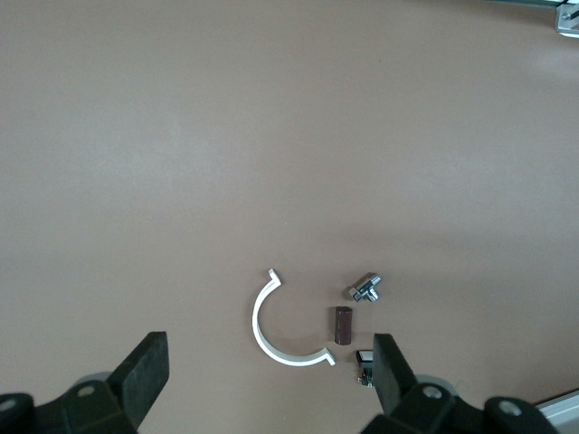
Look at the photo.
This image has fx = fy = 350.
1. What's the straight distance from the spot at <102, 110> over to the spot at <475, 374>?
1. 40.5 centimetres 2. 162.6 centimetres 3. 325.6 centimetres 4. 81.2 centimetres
4.
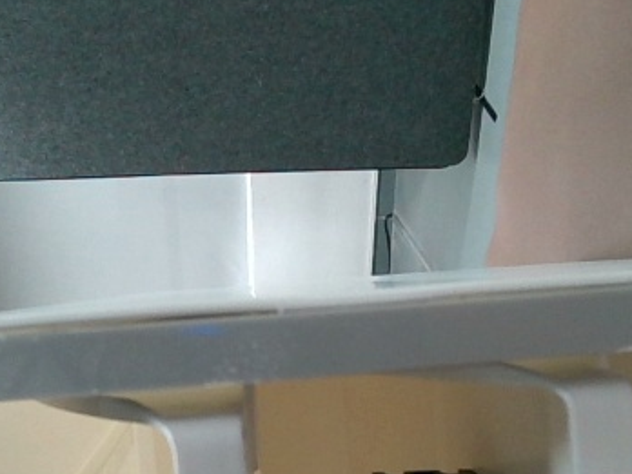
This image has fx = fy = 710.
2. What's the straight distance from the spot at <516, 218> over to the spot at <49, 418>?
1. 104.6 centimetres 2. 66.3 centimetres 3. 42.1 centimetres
3.
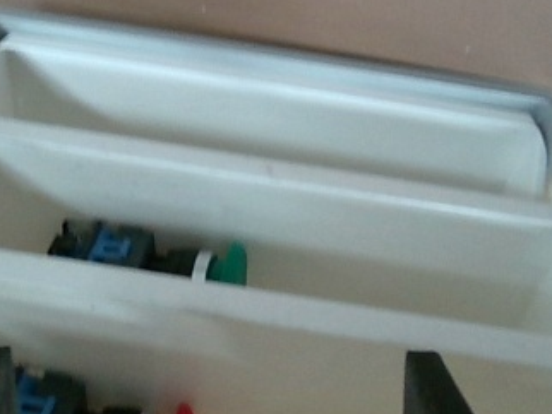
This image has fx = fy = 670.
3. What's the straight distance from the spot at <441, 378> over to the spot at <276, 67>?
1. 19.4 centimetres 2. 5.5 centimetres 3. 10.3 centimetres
1.
